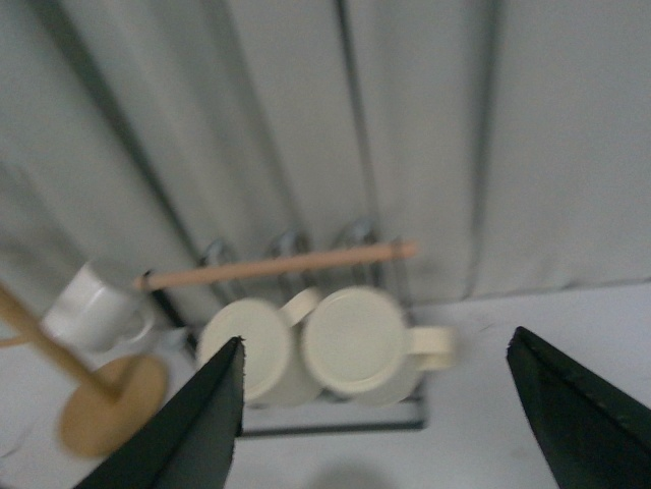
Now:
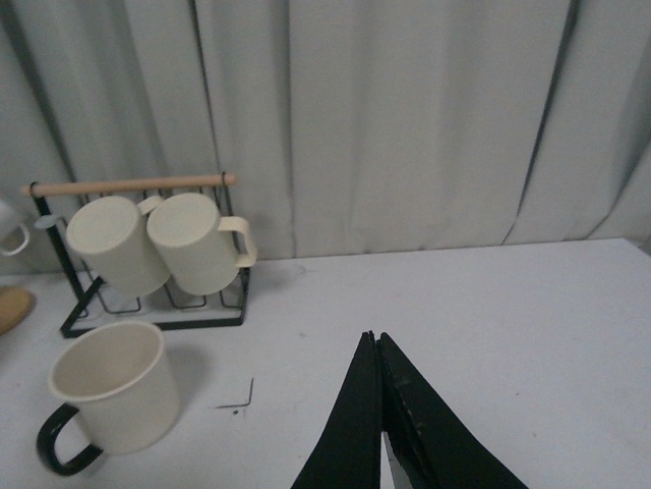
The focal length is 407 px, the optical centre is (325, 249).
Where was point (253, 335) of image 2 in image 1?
[446, 451]
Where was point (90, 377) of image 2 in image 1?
out of view
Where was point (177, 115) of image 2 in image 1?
[316, 157]
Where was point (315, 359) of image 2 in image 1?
out of view
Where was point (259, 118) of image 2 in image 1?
[440, 144]
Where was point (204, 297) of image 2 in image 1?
hidden
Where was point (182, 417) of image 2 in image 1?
out of view
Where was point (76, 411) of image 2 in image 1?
out of view
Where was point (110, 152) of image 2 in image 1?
[229, 214]
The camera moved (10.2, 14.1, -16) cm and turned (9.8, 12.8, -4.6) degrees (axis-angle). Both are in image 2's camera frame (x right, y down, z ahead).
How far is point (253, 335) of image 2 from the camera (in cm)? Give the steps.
Same point in image 1: (446, 451)
Lens distortion: small
Corrected for the turn = (446, 451) rotated by (-9.8, -12.8, 4.6) degrees = (339, 543)
Shift in y = 543 - 335 = 208 px
Pixels from centre = 543 - 249 = 294 px
Depth = (focal length * move down - pixels from centre * move ahead) / shift = (407 * 14.1 - 294 * (-16)) / 208 = (5738.7 - (-4704)) / 208 = 10442.7 / 208 = 50.2 cm
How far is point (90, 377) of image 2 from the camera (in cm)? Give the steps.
Same point in image 1: out of view, so can't triangulate
Depth ≈ 37.7 cm
